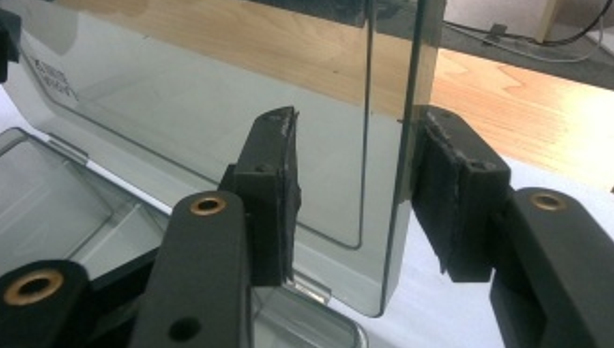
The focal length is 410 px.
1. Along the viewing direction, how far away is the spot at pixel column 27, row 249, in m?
0.18 m.
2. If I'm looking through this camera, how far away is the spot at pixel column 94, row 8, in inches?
Approximately 5 in.
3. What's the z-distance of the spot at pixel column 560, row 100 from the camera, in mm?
It's roughly 247 mm from the lens.
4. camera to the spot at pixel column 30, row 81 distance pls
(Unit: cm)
20 cm, roughly.
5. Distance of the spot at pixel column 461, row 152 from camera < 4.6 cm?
No
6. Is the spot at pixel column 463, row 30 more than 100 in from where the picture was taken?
No
